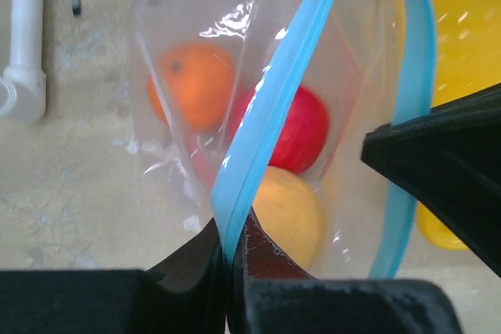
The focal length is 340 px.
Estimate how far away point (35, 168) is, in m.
0.330
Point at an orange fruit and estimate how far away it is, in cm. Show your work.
Location: (197, 69)
Endpoints: (180, 44), (224, 115)
Span in pixels = sqrt((224 - 180)^2 + (115 - 44)^2) = 84 px
True span: about 8.0 cm
Distance = focal length * true span / span in pixels = 340 * 8.0 / 84 = 32.4 cm
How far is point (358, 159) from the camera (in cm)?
30.9
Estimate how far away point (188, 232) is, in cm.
31.5
